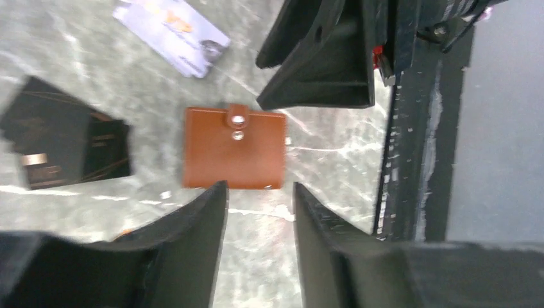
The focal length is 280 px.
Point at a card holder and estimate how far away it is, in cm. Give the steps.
Location: (235, 136)
Endpoints: (184, 145), (285, 147)
Size in pixels = sqrt((285 - 184)**2 + (147 - 145)**2) = 101 px
Real size ~ 10.4 cm
Distance = focal length * real size / size in pixels = 280 * 10.4 / 101 = 28.8 cm
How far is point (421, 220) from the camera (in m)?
0.38
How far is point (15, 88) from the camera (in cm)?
23.5
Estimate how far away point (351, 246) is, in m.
0.07
